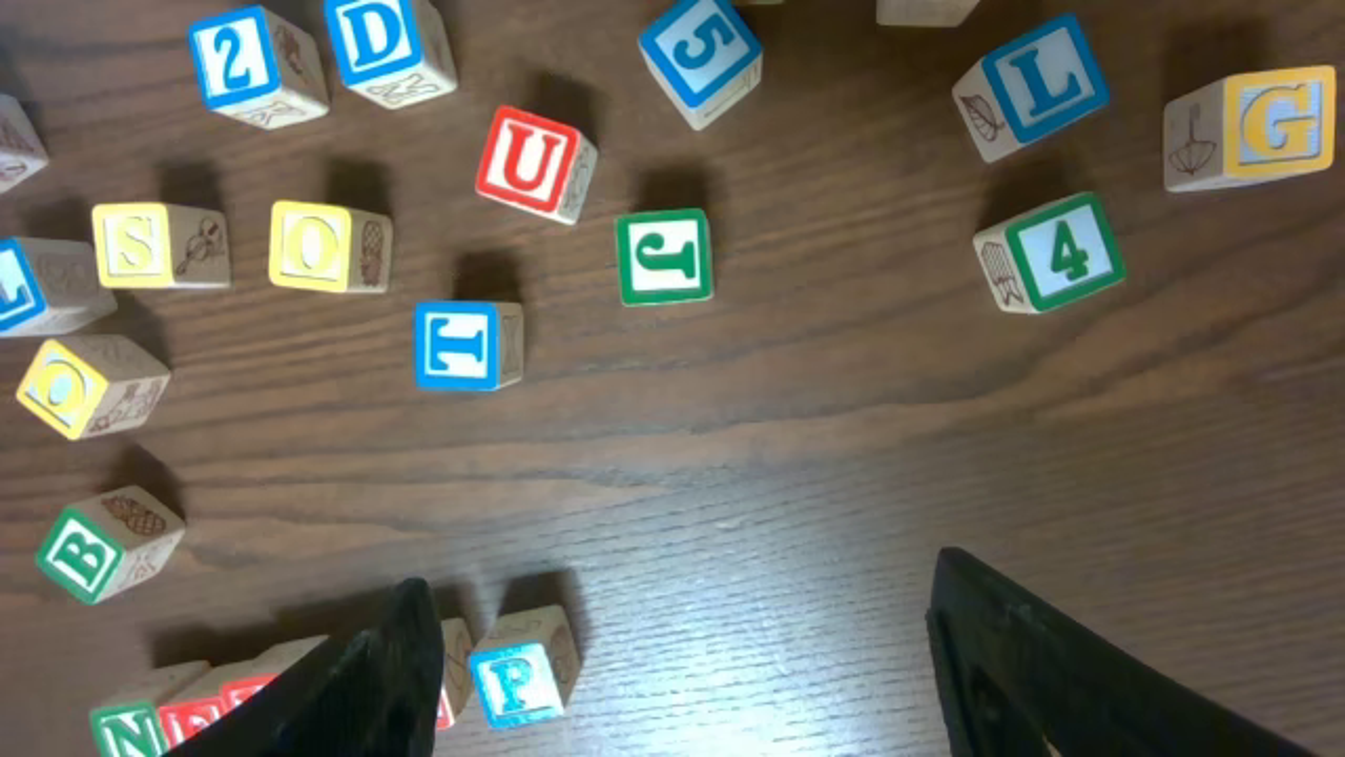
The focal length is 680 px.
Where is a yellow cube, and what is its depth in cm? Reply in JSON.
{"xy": [91, 387], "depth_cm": 25.5}
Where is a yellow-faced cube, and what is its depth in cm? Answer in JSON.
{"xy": [328, 238], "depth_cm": 23.8}
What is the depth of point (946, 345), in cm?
24.8
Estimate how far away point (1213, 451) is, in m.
0.241
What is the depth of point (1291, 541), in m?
0.242
